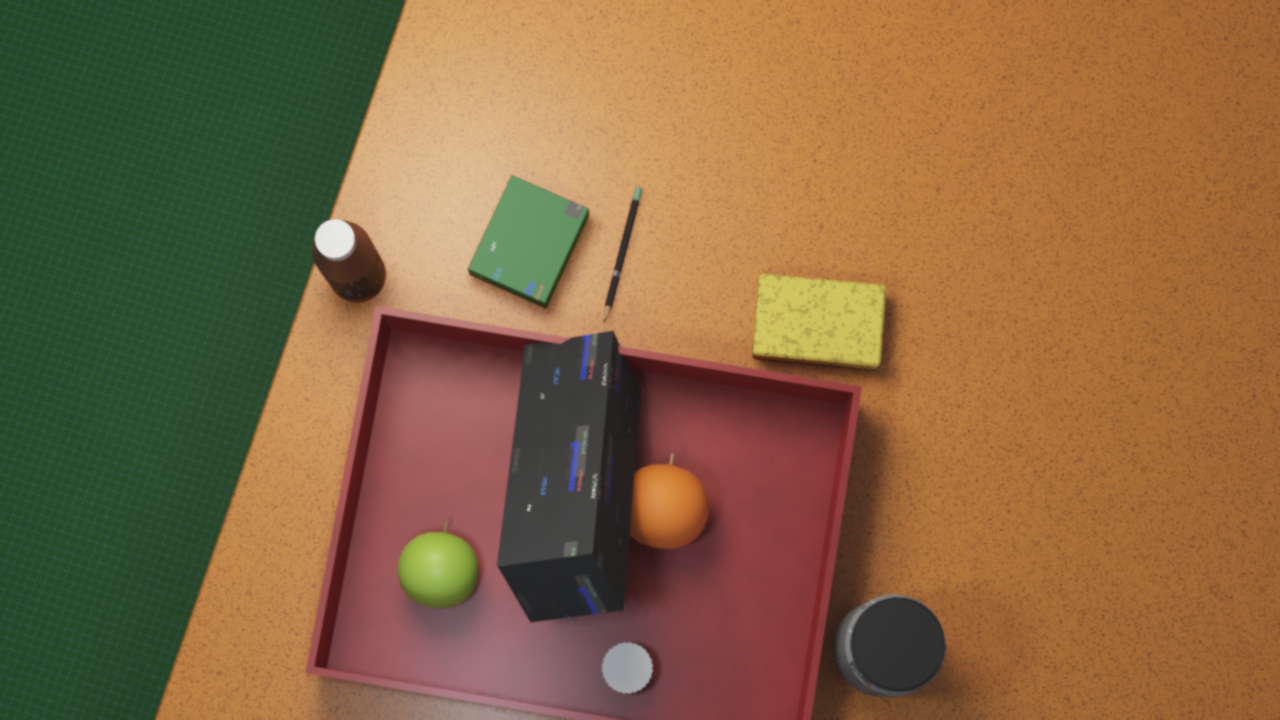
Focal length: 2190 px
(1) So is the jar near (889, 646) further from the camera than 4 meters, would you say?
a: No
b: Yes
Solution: a: No
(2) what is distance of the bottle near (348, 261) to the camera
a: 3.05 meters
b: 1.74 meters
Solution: b: 1.74 meters
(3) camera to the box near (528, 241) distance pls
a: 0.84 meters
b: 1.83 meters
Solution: b: 1.83 meters
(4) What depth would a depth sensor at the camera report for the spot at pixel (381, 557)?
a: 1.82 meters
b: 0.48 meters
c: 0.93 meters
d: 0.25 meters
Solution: a: 1.82 meters
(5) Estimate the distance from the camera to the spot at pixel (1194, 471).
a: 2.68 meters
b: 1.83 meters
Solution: b: 1.83 meters
